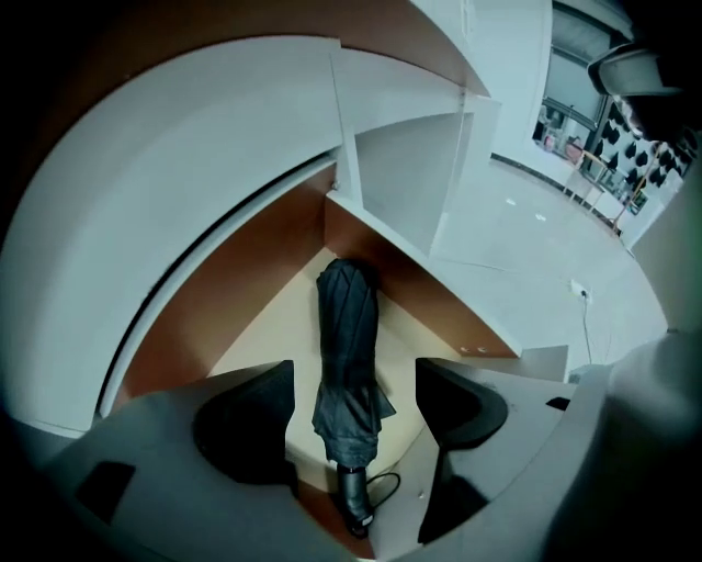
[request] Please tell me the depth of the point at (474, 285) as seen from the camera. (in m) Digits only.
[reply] 0.755
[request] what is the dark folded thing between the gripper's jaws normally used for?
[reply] it's an umbrella, used to keep rain off you.
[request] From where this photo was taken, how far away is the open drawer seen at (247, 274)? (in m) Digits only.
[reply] 0.122
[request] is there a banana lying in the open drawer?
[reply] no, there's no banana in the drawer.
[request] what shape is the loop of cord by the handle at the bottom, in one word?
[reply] curved
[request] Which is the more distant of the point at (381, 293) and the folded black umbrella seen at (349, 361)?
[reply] point at (381, 293)
